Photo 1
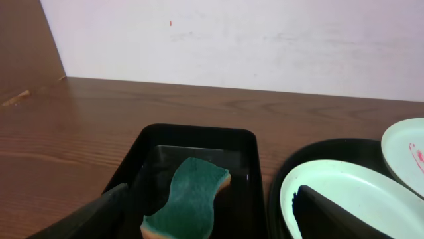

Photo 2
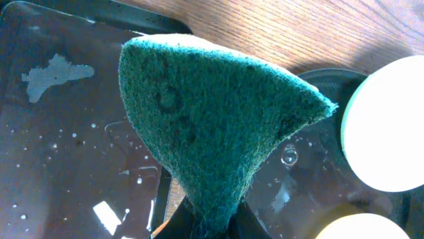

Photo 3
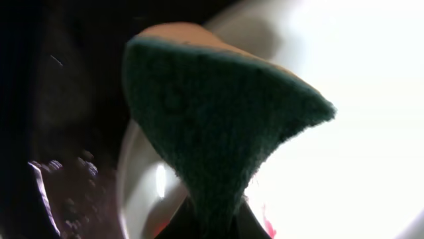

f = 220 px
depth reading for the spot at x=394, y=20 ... 9.6 cm
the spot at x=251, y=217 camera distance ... 6.5 cm
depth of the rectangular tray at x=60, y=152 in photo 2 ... 20.9 cm
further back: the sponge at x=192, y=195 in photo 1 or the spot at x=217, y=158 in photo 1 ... The spot at x=217, y=158 in photo 1
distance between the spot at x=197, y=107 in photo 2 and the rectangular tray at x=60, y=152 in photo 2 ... 21.2 cm
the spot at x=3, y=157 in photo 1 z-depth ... 35.4 cm
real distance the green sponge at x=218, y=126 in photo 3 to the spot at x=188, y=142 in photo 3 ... 1.1 cm
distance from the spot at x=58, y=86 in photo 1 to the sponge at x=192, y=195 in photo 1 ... 56.9 cm
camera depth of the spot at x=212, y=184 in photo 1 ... 27.5 cm
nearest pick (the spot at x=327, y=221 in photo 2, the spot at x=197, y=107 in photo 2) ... The spot at x=197, y=107 in photo 2
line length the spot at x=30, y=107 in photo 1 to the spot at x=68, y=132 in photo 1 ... 17.8 cm
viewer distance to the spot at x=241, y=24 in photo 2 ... 26.4 cm
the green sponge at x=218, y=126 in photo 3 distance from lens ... 6.3 cm
